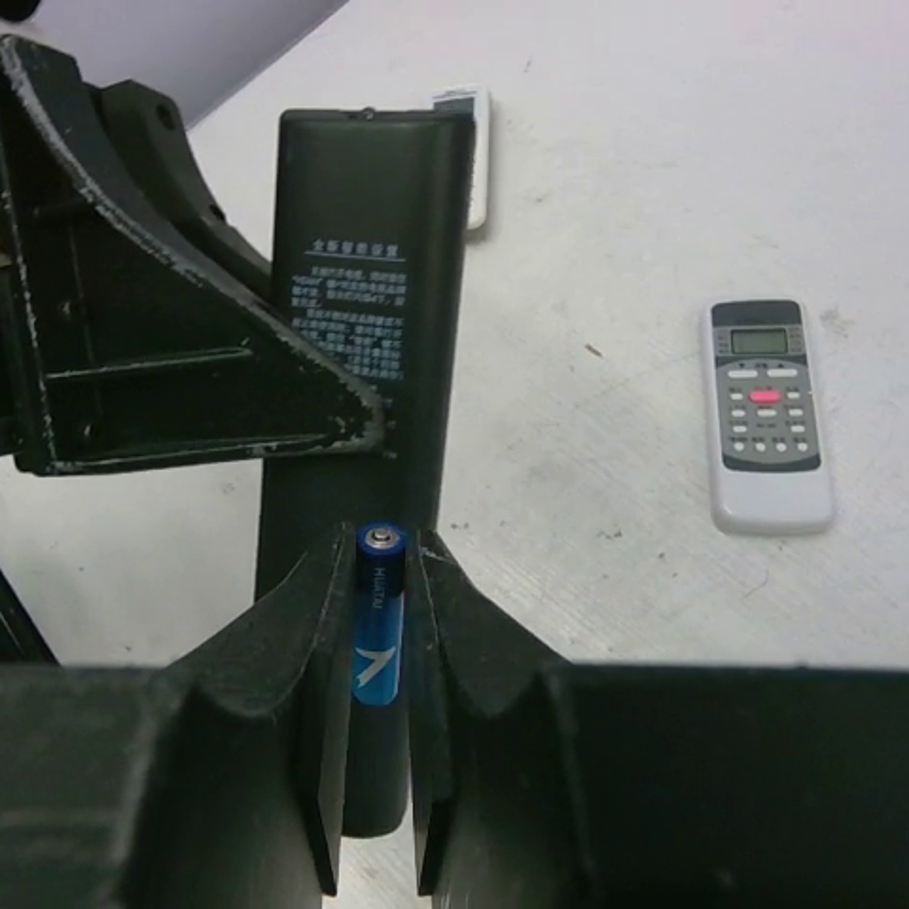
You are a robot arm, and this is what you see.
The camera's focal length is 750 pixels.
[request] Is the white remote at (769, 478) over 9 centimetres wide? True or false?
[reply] False
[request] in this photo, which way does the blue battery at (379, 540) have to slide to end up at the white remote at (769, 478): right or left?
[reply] right
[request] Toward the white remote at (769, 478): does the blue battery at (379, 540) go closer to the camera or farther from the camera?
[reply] farther
